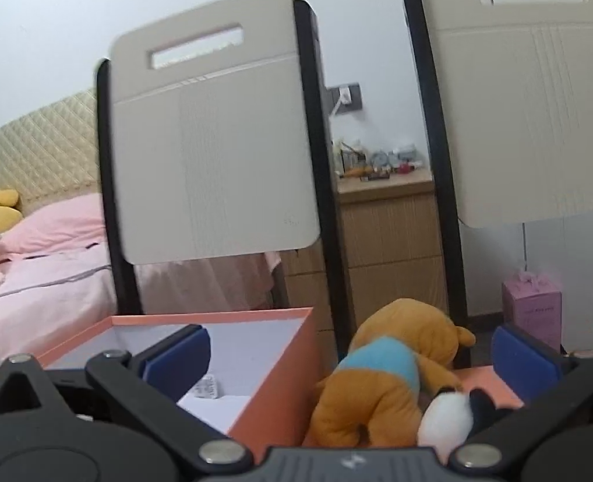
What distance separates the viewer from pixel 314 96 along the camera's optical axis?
479mm

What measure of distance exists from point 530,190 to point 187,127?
422 mm

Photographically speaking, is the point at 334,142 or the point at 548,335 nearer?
the point at 548,335

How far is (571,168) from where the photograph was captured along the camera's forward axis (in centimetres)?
41.5

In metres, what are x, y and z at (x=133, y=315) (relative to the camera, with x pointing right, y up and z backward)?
(-0.237, -0.107, -0.593)

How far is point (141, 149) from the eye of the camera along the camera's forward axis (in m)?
0.557

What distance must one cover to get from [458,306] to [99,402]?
435mm

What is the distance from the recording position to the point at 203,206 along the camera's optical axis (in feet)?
1.768

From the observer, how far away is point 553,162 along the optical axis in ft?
1.377

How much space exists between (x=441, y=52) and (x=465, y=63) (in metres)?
0.030

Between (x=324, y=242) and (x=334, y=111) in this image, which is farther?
(x=334, y=111)

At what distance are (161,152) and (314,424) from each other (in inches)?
15.29

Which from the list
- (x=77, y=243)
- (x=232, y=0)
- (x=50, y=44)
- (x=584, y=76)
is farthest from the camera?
(x=50, y=44)

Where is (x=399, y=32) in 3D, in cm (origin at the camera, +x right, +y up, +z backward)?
(30.6, 64.3, -120.7)

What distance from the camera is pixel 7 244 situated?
1.033 meters

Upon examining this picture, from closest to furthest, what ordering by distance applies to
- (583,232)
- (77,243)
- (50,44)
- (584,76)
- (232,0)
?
(584,76)
(232,0)
(583,232)
(77,243)
(50,44)

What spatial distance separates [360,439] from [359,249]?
620mm

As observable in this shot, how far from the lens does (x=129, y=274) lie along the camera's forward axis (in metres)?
0.594

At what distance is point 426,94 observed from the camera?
444 millimetres

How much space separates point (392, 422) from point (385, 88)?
3.726 feet

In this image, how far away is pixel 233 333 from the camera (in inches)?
20.22

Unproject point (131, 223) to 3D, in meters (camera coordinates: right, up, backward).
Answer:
(-0.229, 0.023, -0.574)

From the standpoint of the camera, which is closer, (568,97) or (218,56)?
(568,97)
